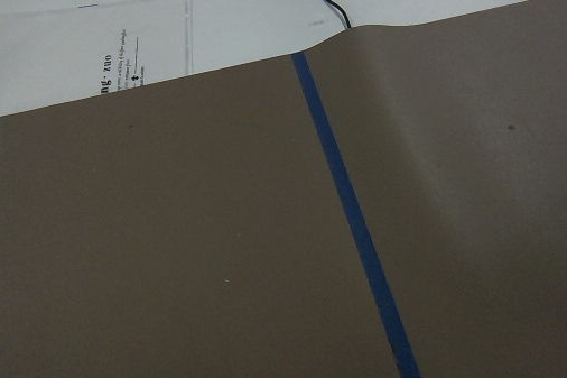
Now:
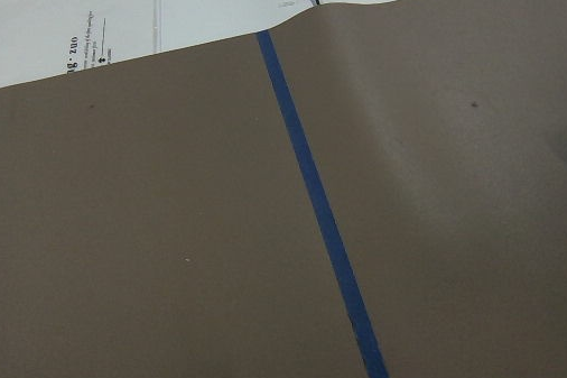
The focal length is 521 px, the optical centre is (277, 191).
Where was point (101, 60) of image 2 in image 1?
[134, 77]
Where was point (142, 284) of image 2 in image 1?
[183, 303]
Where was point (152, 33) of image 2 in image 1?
[184, 51]
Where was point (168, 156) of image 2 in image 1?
[206, 176]
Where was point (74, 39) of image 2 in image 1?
[108, 57]
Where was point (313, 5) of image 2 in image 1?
[344, 24]
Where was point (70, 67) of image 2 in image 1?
[104, 85]
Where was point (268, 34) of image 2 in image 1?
[303, 55]
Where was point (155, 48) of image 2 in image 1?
[187, 66]
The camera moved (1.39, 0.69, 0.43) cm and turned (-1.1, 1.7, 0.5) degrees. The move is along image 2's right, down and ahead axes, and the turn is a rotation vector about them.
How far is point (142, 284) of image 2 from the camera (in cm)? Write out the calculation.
Same point in image 1: (183, 303)
Lens distortion: small
Without the rotation = (183, 303) rotated by (1.1, -1.7, -0.5) degrees = (168, 294)
Disparity in x = 168 - 142 = 26 px
Pixels from centre = 168 - 277 = -109 px
Depth = (focal length * move right - pixels from centre * move ahead) / disparity = (521 * 1.39 - (-109) * 0.43) / 26 = (724.19 - (-46.87)) / 26 = 771.06 / 26 = 29.7 cm
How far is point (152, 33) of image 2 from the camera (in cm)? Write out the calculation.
Same point in image 1: (184, 51)
Lens distortion: small
Without the rotation = (184, 51) rotated by (1.1, -1.7, -0.5) degrees = (166, 40)
Disparity in x = 166 - 152 = 14 px
Pixels from centre = 166 - 277 = -111 px
Depth = (focal length * move right - pixels from centre * move ahead) / disparity = (521 * 1.39 - (-111) * 0.43) / 14 = (724.19 - (-47.73)) / 14 = 771.92 / 14 = 55.1 cm
